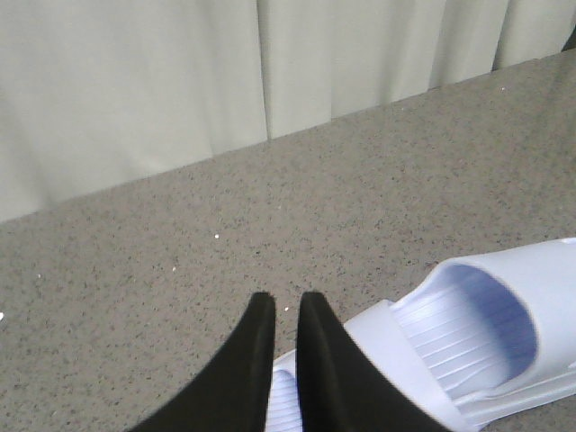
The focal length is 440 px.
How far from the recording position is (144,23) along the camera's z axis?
0.40 meters

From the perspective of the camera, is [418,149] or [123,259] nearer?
[123,259]

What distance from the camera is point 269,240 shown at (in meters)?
0.42

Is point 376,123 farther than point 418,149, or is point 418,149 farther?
point 376,123

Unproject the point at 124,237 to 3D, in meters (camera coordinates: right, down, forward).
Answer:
(-0.154, 0.037, 0.420)

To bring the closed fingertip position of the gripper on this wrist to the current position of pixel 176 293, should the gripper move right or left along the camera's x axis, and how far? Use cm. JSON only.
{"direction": "left", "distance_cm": 9.3}

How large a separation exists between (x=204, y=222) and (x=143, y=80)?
149 mm

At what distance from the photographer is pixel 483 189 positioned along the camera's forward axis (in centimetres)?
48.6

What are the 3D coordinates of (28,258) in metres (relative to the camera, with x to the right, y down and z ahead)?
(-0.232, 0.054, 0.399)

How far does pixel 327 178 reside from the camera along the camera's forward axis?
49.3 centimetres

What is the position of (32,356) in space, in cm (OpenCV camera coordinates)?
(-18.8, 11.7, 32.9)

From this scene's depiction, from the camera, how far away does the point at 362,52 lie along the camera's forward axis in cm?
55.2

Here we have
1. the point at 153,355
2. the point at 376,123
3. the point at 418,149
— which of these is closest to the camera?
the point at 153,355

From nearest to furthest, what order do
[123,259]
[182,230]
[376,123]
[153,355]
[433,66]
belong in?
1. [153,355]
2. [123,259]
3. [182,230]
4. [376,123]
5. [433,66]

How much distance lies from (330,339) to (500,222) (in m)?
0.41

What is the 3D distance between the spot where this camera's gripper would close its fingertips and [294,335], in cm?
24.2

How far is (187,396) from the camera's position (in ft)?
0.22

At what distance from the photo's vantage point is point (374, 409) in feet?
0.22

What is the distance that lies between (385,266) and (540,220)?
0.18 meters

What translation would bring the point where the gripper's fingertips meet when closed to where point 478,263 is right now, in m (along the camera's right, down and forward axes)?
(0.124, 0.009, 0.174)

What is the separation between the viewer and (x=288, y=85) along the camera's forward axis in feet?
1.67

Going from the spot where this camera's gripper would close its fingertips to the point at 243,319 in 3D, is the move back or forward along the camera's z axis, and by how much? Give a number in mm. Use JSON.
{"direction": "back", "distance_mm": 22}

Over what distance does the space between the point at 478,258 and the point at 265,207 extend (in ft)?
0.72

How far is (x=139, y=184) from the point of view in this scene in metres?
0.48

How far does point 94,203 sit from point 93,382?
0.19 m

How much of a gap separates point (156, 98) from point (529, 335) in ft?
1.23
